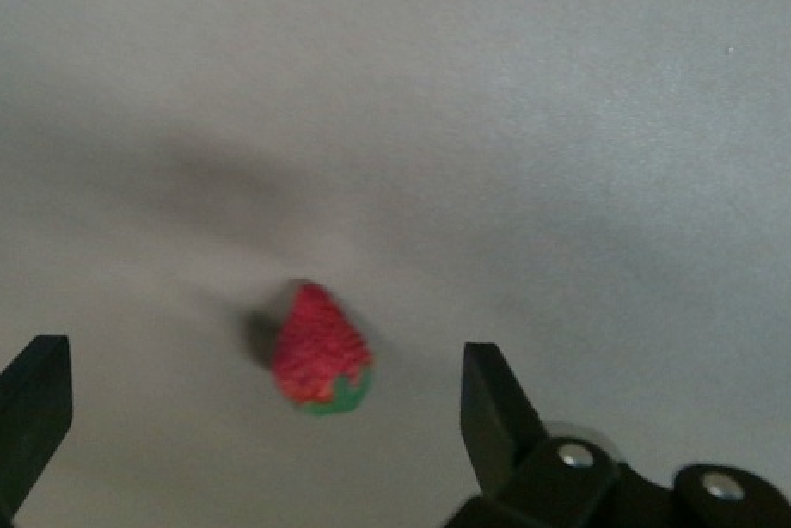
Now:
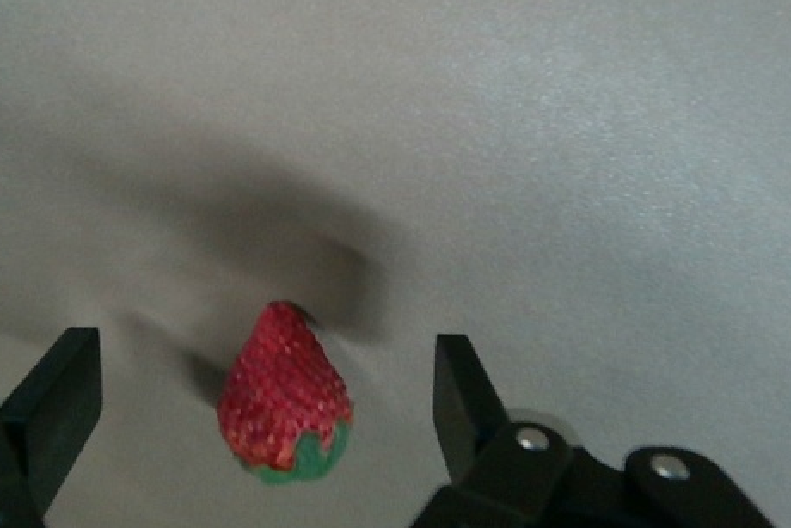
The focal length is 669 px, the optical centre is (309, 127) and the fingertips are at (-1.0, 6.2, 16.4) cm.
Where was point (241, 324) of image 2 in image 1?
[268, 292]
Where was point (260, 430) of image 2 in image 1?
[303, 377]
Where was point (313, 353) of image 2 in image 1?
[338, 317]
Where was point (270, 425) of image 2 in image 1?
[310, 372]
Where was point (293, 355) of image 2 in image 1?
[323, 320]
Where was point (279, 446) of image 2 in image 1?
[319, 386]
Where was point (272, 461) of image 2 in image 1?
[315, 398]
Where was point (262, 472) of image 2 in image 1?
[308, 406]
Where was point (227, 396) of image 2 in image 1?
[274, 354]
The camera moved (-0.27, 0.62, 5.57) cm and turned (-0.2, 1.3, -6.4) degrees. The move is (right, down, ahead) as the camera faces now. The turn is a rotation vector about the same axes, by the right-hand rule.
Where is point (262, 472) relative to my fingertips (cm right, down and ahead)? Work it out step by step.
In image 1: (308, 406)
Lens distortion: small
With the camera's turn undone = (308, 406) rotated by (0.2, -1.3, 6.4) degrees = (262, 401)
Disparity in y = 401 - 472 = -71 px
Pixels from centre = 401 - 127 = 274 px
Depth = (focal length * move down - pixels from centre * move ahead) / disparity = (669 * 0.62 - 274 * 5.57) / (-71) = (414.78 - 1526.18) / (-71) = -1111.4 / (-71) = 15.7 cm
Right of the camera = (x - centre x) * depth / focal length = (262 - 309) * 15.7 / 669 = -1.1 cm
Down from the camera = (y - centre y) * depth / focal length = (472 - 127) * 15.7 / 669 = 8.1 cm
From the fingertips = (right, down, depth) - fingertips = (-1.1, 8.1, 15.7) - (-1.0, 6.2, 16.4) = (-0.1, 1.9, -0.7) cm
Between the fingers? no
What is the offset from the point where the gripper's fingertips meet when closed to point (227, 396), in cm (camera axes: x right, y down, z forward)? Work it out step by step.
In image 1: (274, 354)
Lens distortion: small
With the camera's turn undone = (274, 354) rotated by (0.2, -1.3, 6.4) degrees = (234, 346)
Disparity in y = 346 - 396 = -50 px
Pixels from centre = 346 - 127 = 219 px
Depth = (focal length * move down - pixels from centre * move ahead) / disparity = (669 * 0.62 - 219 * 5.57) / (-50) = (414.78 - 1219.83) / (-50) = -805.05 / (-50) = 16.1 cm
Right of the camera = (x - centre x) * depth / focal length = (227 - 309) * 16.1 / 669 = -2.0 cm
Down from the camera = (y - centre y) * depth / focal length = (396 - 127) * 16.1 / 669 = 6.5 cm
From the fingertips = (right, down, depth) - fingertips = (-2.0, 6.5, 16.1) - (-1.0, 6.2, 16.4) = (-1.0, 0.3, -0.3) cm
Between the fingers? yes
